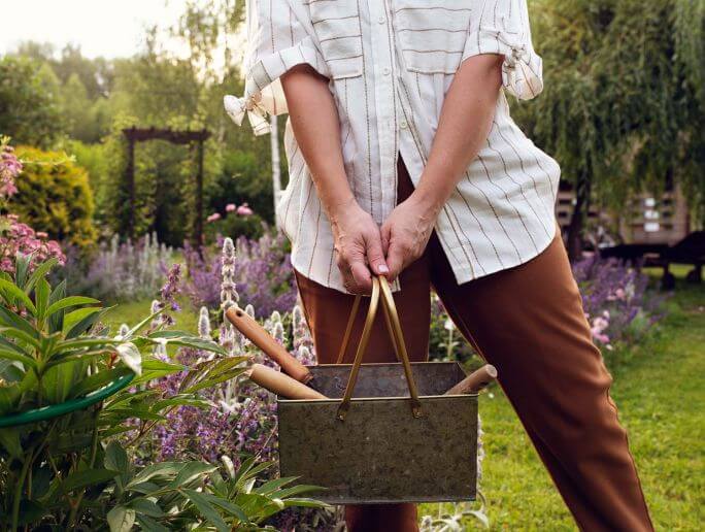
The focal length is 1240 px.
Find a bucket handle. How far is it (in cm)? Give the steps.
Location: (365, 337)
Opposite edges: (343, 420), (377, 276)
Size in the image = √((377 - 343)² + (420 - 276)²) = 148 px
Real size ≈ 20.9 cm
Depth = focal length · real size / size in the image = 1240 · 20.9 / 148 = 175.1 cm
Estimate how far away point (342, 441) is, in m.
1.76
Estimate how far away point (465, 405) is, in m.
1.76
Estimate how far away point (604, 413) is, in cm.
211.2
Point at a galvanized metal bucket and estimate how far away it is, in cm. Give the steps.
Location: (382, 426)
Opposite edges: (279, 416), (475, 434)
Size in the image = √((475 - 279)² + (434 - 416)²) = 197 px
Real size ≈ 28.0 cm
Depth = focal length · real size / size in the image = 1240 · 28.0 / 197 = 176.2 cm
